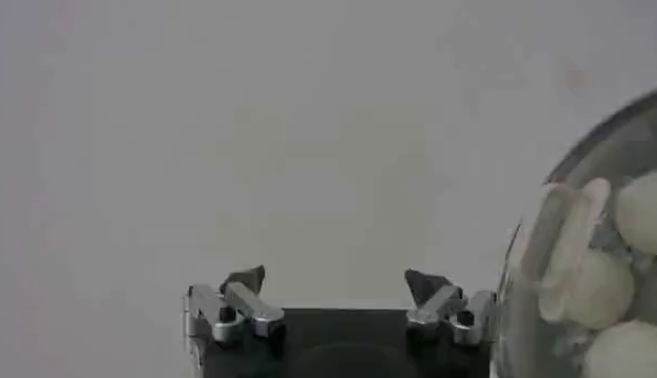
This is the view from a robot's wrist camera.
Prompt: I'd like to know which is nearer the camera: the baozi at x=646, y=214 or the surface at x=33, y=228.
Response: the baozi at x=646, y=214

